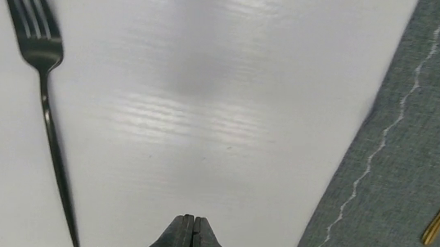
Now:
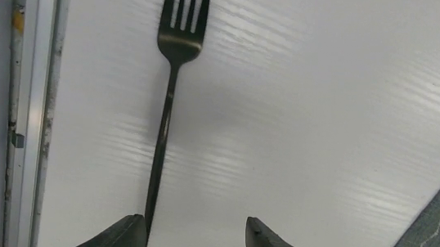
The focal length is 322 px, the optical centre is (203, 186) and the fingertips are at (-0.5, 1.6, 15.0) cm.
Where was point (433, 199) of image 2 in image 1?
[342, 161]
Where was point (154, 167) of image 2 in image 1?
[55, 166]
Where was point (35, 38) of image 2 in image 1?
out of view
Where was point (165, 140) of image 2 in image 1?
[54, 138]
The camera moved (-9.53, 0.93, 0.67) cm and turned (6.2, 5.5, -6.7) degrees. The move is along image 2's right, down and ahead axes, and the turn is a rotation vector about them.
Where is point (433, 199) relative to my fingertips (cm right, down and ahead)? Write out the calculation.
In image 1: (342, 161)
Lens distortion: small
Corrected for the turn = (342, 161) rotated by (-6.2, -5.5, 6.7) degrees = (307, 210)
Parallax in x = 307 - 433 = -126 px
Pixels from centre = 307 - 203 = 104 px
Depth = (focal length * move right - pixels from centre * move ahead) / parallax = (322 * (-9.53) - 104 * 0.67) / (-126) = (-3068.66 - 69.68) / (-126) = -3138.34 / (-126) = 24.9 cm
Right of the camera: about 18.1 cm
Down from the camera: about 1.0 cm
Offset = (right, down, depth) - fingertips = (18.1, 1.0, 24.9) - (-0.5, 1.6, 15.0) = (18.6, -0.6, 9.9) cm
Between the fingers? no
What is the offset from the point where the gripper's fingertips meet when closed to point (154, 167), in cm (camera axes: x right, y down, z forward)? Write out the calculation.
In image 1: (55, 166)
Lens distortion: small
Corrected for the turn = (55, 166) rotated by (-6.2, -5.5, 6.7) degrees = (18, 181)
Parallax in x = 18 - 154 = -136 px
Pixels from centre = 18 - 203 = -185 px
Depth = (focal length * move right - pixels from centre * move ahead) / parallax = (322 * (-9.53) - (-185) * 0.67) / (-136) = (-3068.66 - (-123.95)) / (-136) = -2944.71 / (-136) = 21.7 cm
Right of the camera = (x - centre x) * depth / focal length = (154 - 203) * 21.7 / 322 = -3.3 cm
Down from the camera = (y - centre y) * depth / focal length = (167 - 186) * 21.7 / 322 = -1.3 cm
Offset = (right, down, depth) - fingertips = (-3.3, -1.3, 21.7) - (-0.5, 1.6, 15.0) = (-2.8, -2.9, 6.7) cm
Between the fingers? no
